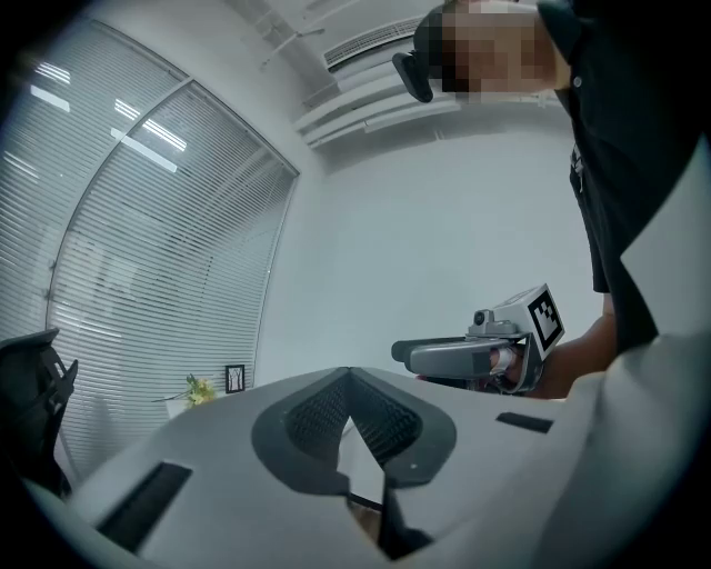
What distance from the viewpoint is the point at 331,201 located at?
135.7 centimetres

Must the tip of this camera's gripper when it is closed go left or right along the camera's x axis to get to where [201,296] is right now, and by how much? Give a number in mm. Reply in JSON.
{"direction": "left", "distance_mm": 799}

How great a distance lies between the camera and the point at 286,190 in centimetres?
116.9

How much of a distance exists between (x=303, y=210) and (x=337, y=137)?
0.755 m

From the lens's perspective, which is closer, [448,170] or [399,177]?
[448,170]

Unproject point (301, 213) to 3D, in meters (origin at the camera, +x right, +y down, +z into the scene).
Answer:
(-0.434, -0.579, 1.269)

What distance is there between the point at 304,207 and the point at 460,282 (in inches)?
50.36

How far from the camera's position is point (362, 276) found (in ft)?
3.337

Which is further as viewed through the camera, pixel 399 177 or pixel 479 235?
pixel 399 177

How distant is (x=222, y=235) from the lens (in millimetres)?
782

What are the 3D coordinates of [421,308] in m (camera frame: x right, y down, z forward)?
(0.348, 0.122, 0.836)

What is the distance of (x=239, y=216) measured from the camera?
2.828 ft

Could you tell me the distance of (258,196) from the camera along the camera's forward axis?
0.963 m

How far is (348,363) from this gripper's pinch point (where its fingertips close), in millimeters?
887

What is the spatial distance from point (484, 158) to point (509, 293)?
1022 millimetres

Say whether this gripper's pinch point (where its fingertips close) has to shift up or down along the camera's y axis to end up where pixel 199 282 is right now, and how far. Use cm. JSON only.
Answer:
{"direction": "up", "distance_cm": 6.5}

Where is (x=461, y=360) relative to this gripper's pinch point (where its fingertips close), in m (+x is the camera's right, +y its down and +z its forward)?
(0.082, 0.011, 0.011)

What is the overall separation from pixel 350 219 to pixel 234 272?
855 mm

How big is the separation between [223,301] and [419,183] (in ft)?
4.811

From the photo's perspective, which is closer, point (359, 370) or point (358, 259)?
point (359, 370)

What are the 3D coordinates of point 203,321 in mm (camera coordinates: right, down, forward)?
(-786, 192, 688)

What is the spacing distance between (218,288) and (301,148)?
140.3 centimetres

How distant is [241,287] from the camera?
894mm

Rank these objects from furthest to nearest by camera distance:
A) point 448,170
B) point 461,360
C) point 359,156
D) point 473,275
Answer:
point 359,156 → point 448,170 → point 473,275 → point 461,360

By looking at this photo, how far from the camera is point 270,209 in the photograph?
1.057m

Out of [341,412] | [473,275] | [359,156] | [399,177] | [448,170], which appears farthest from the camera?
[359,156]

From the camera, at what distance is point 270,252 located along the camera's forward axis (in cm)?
107.4
